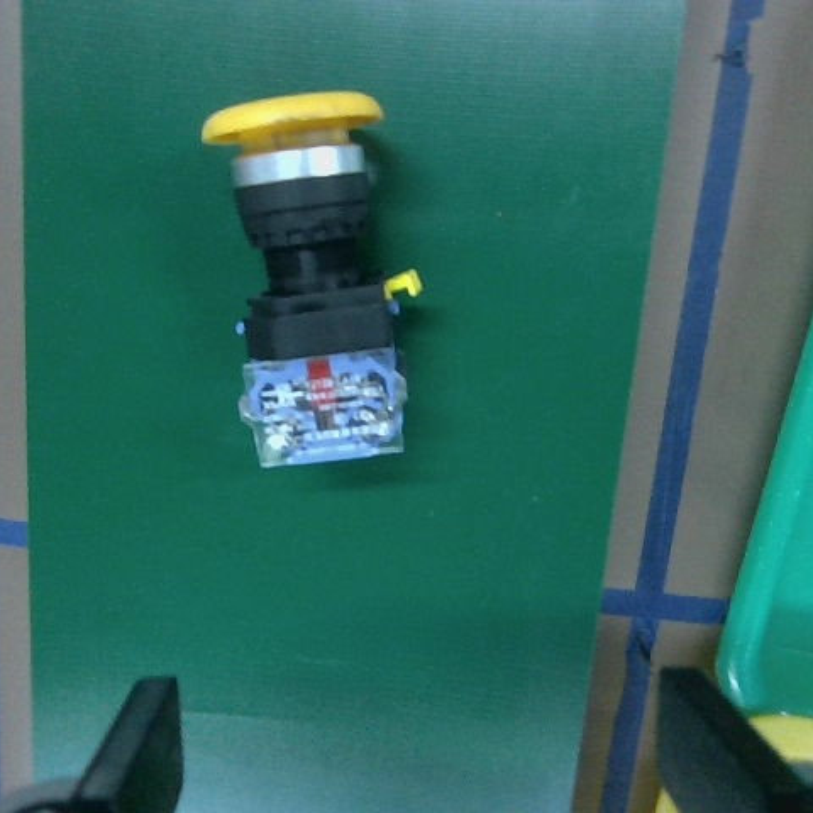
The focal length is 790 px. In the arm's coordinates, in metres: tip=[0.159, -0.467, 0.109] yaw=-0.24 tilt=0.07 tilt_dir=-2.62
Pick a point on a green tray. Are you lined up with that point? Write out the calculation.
Green tray: at (810, 634)
Spot straight below the gripper: (410, 601)
Error right in the image ~ 0.137 m
Error up in the image ~ -0.041 m
Image right, in the arm's axes = (cos(yaw), sin(yaw)) = (cos(-0.24), sin(-0.24)) = (0.971, -0.238)
Image up, in the arm's axes = (-sin(yaw), cos(yaw)) = (0.238, 0.971)
Move = error right * image right + error up * image up = 0.137 * (0.971, -0.238) + (-0.041) * (0.238, 0.971) = (0.123, -0.072) m
Goal = tip + move = (0.159, -0.467) + (0.123, -0.072) = (0.282, -0.539) m
Distance to move = sqrt(0.123**2 + (-0.072)**2) = 0.143 m
Lined up (within 0.02 m)? 0.143 >= 0.02, so no
